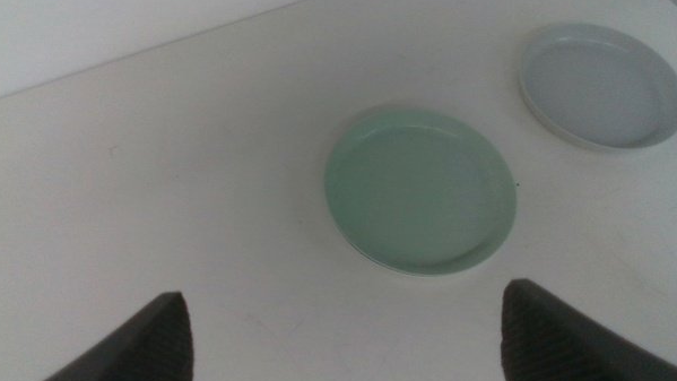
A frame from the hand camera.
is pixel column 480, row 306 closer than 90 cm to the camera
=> Yes
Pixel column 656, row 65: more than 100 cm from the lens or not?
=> No
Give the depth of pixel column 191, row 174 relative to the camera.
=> 52.3 cm
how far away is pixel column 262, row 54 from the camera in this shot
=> 62.3 cm
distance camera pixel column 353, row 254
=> 47.9 cm
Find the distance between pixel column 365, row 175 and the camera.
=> 52.9 cm
